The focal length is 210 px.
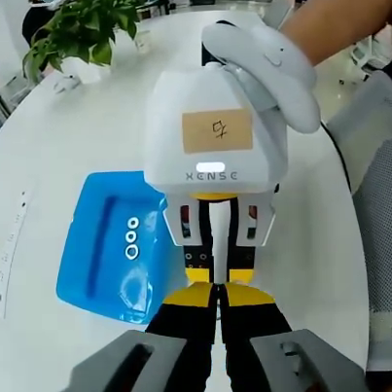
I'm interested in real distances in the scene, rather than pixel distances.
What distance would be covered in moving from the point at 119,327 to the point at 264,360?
0.722 feet

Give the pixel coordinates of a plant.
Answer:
(82,29)

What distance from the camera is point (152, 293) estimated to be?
17.4 centimetres

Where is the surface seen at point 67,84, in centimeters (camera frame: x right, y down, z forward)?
(-46.4, -38.1, 54.0)

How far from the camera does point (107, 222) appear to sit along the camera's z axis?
0.886 feet

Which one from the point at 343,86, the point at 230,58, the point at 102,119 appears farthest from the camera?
the point at 343,86

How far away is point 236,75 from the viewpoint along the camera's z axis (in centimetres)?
7.2

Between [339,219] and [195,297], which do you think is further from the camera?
[339,219]

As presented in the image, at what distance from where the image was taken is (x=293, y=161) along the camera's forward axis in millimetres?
289

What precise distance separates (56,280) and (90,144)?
262 mm

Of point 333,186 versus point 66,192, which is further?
point 66,192

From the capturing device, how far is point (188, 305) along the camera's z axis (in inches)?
3.21

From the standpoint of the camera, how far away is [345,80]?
1674 mm

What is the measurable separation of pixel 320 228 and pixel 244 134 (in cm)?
22.5

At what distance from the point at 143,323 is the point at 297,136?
350 millimetres

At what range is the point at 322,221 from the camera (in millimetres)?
235

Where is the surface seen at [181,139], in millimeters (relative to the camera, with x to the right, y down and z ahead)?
(-6, -21, 75)

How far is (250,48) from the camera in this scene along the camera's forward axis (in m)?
0.059
